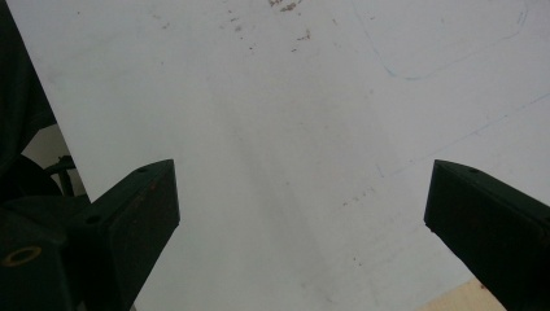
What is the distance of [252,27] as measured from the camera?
271 mm

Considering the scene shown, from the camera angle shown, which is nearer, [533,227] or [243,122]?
[533,227]

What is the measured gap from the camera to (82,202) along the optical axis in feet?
1.17

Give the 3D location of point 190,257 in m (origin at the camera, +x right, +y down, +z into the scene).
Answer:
(-0.074, 0.090, 0.247)

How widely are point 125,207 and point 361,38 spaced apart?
0.910 feet

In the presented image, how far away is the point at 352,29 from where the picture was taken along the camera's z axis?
0.914 ft

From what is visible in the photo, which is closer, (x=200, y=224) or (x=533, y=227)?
(x=533, y=227)

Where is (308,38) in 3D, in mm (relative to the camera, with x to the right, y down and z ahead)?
(33, -114, 274)

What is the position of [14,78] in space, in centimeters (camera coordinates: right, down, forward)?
(-36.1, -10.7, 38.9)

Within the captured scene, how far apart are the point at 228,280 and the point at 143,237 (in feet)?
0.65

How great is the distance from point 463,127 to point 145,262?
30.7 centimetres

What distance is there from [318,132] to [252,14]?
0.430 feet

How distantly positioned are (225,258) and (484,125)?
28.3 centimetres

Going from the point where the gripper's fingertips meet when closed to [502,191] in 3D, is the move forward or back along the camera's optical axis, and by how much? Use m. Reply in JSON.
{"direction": "back", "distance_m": 0.040}

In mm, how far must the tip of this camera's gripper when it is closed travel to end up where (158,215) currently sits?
54

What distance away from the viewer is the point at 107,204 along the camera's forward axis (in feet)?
0.22

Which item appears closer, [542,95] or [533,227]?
[533,227]

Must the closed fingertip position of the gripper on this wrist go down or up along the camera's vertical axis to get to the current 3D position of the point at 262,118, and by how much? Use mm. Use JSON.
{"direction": "up", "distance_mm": 41}

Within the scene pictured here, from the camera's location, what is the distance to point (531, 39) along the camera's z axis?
0.962ft

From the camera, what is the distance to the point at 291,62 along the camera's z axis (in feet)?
0.89

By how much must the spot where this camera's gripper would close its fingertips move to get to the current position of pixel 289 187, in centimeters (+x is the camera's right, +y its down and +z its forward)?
(0.5, 2.3, 14.7)

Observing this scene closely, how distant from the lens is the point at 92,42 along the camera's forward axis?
258 millimetres

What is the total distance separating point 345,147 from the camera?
267 mm

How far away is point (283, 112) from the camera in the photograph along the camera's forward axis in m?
0.27
